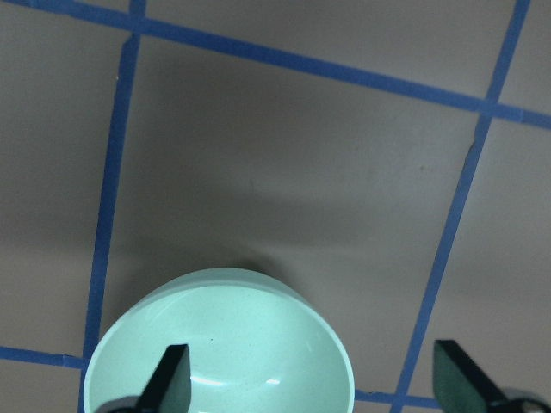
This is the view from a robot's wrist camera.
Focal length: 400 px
Query: The spot at (x=330, y=188) — depth? Write numbers in words.
Result: two hundred fifty-seven millimetres
Query: How far into the scene is the spot at (x=221, y=101), counting from the camera? Write numbers in words.
Result: two hundred thirty-seven millimetres
Query: Checking: how far is the spot at (x=498, y=310) from my camera right now? Write numbers in words.
Result: two hundred eighty-nine millimetres
Query: Find the real distance, not the image one, between the spot at (x=330, y=188) and the green bowl at pixel (x=219, y=345). Write numbers in words.
Result: one hundred twenty-nine millimetres
Query: Which one is closer up, the spot at (x=218, y=40) or the green bowl at pixel (x=219, y=345)?
Result: the spot at (x=218, y=40)
Query: Depth of the spot at (x=199, y=149) from the viewer? Write numbers in words.
Result: two hundred forty-one millimetres
